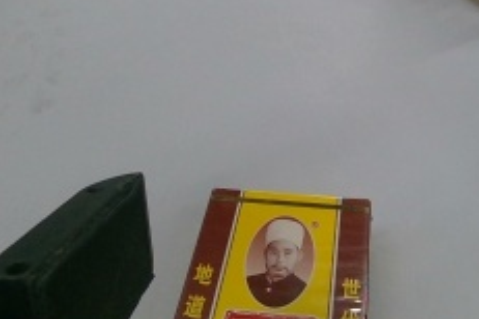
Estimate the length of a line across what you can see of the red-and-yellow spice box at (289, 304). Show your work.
Actual size: about 5.6 cm
Endpoints: (181, 300), (366, 308)
Size in pixels = sqrt((366 - 181)^2 + (308 - 300)^2) = 185 px
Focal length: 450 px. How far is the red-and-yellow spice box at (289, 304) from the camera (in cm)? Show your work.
Distance from the camera = focal length * actual size / size in pixels = 450 * 5.6 / 185 = 13.6 cm
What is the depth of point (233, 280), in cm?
14.2
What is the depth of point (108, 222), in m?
0.076
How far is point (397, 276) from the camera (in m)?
0.166
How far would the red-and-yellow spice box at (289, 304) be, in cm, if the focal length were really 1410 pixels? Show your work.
Distance from the camera = focal length * actual size / size in pixels = 1410 * 5.6 / 185 = 42.7 cm
